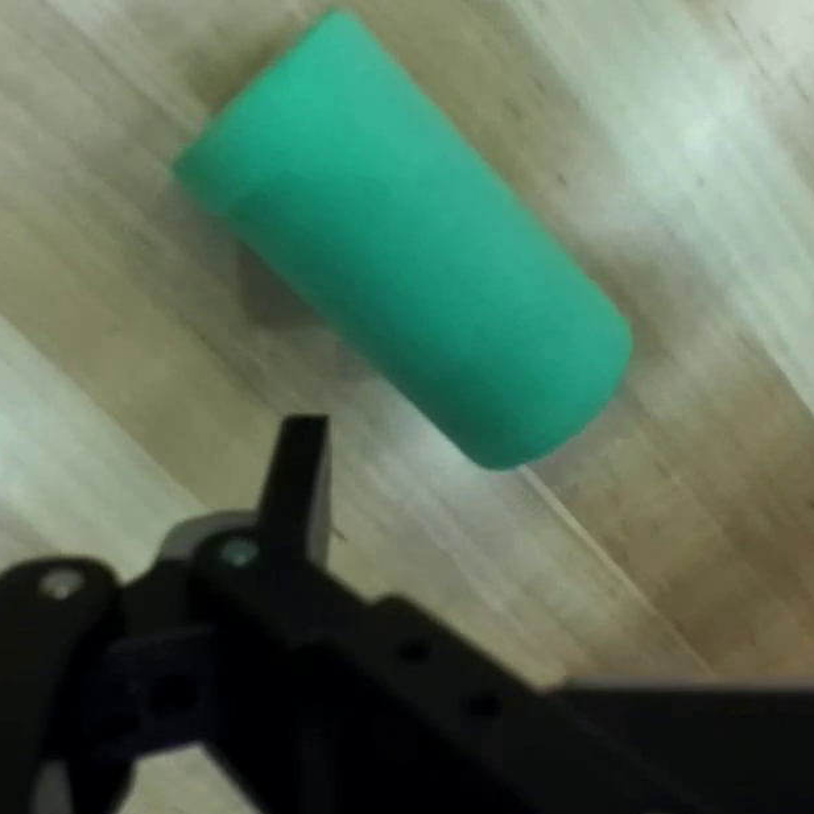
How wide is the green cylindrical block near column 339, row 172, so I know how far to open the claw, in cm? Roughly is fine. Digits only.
4

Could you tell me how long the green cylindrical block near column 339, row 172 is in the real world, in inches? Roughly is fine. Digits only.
3

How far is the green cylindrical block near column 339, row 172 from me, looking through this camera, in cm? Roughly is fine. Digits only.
14

